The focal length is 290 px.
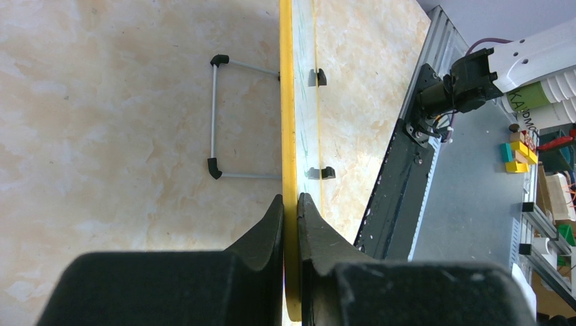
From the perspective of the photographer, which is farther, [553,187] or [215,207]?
[553,187]

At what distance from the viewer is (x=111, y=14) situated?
0.317 metres

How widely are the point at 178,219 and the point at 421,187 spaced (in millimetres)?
448

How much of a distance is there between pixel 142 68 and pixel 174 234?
18.7 centimetres

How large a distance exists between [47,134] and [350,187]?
0.382 meters

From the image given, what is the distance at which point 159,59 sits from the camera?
0.337 meters

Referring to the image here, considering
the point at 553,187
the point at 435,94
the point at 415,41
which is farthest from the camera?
the point at 553,187

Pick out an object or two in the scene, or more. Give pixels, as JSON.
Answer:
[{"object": "wire stand", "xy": [213, 119]}]

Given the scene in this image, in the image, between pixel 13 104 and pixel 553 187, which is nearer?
pixel 13 104

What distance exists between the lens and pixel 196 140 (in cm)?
34.5

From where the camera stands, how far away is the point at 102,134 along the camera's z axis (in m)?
0.294

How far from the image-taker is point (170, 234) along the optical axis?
312 millimetres

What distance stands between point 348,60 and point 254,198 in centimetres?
30.6

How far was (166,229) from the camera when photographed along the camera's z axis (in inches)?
12.22

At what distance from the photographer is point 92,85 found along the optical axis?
296 mm

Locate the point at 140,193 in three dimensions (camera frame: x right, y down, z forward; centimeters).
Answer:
(-15.8, 3.1, 30.3)

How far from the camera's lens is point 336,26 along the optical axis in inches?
20.36

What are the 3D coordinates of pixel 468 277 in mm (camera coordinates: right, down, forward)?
(24, 16, 40)
